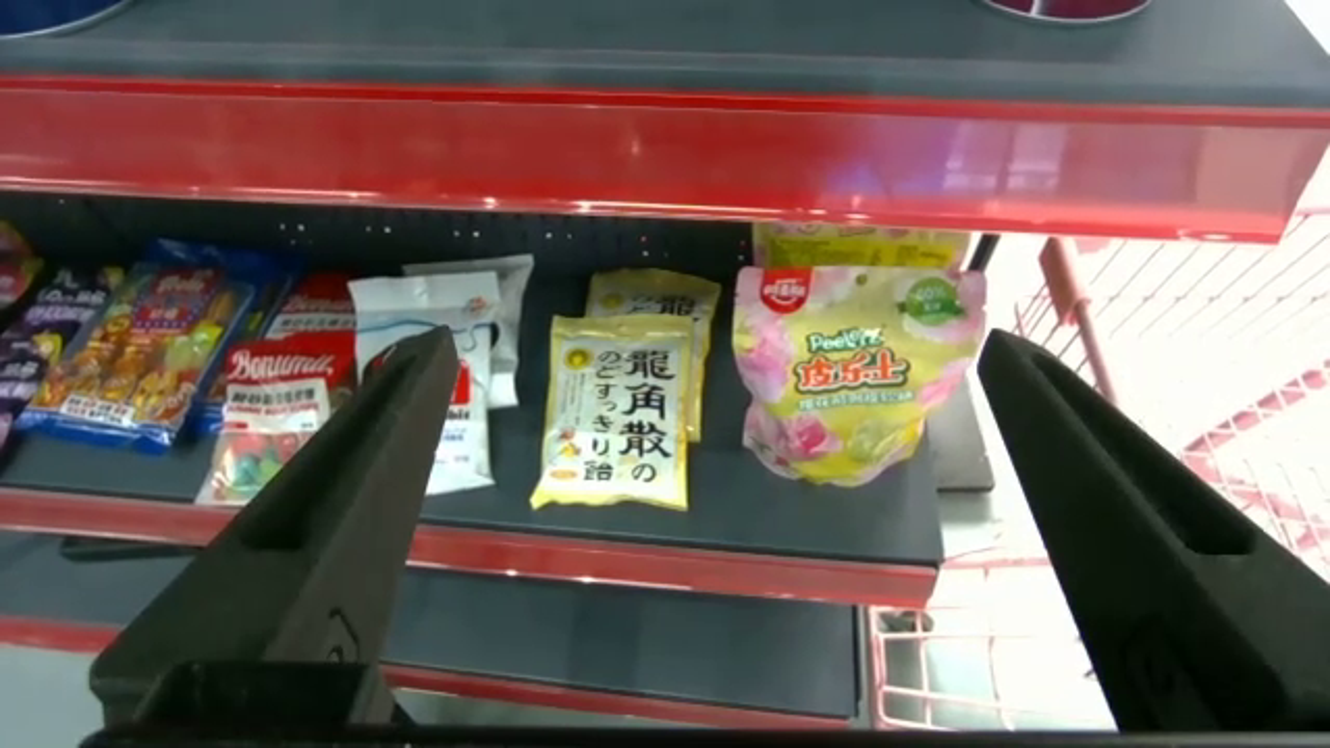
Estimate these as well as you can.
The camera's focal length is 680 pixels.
**Moving sideways, through which edge could the white bag seen at <404, 304> leave the frame after the shorter trip: left or right?**
left

**To push the white bag seen at <404, 304> off the nearer of the photo's left and right edges, which side of it do I poke, left or right?**
right

